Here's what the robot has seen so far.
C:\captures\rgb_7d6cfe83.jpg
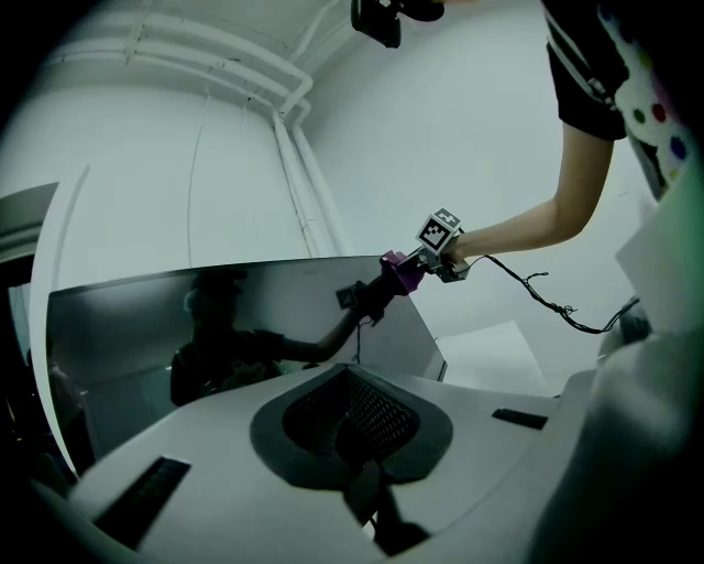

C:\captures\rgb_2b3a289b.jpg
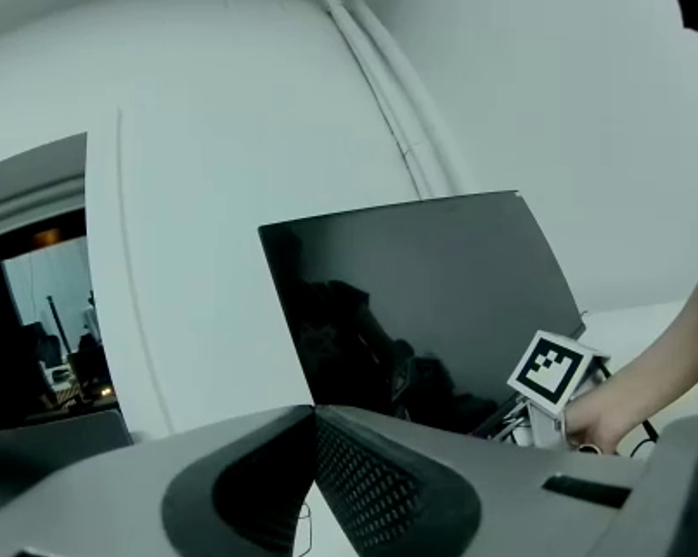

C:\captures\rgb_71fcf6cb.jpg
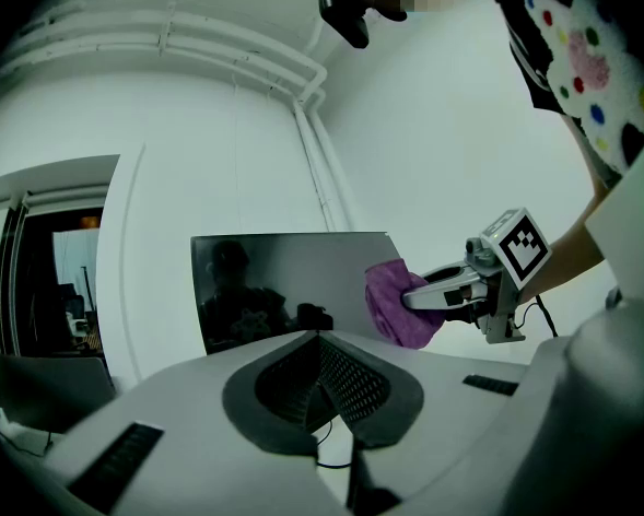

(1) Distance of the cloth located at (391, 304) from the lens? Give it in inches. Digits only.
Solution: 8.7
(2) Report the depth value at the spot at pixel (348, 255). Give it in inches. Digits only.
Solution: 17.4
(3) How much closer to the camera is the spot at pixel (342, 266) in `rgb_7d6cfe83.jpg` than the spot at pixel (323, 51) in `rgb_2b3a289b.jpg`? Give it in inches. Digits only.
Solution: 25.9
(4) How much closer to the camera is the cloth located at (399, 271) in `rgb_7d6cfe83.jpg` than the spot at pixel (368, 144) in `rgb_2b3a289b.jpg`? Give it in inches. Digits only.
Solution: 20.2
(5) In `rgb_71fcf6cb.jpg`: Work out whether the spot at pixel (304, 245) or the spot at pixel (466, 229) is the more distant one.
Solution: spot at pixel (466, 229)
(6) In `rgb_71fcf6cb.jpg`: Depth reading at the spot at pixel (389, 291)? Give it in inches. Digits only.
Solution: 8.8
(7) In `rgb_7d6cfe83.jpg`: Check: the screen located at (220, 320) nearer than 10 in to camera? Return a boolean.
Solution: True
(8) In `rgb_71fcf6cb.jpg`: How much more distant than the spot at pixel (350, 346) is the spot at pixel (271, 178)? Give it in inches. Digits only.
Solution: 30.5
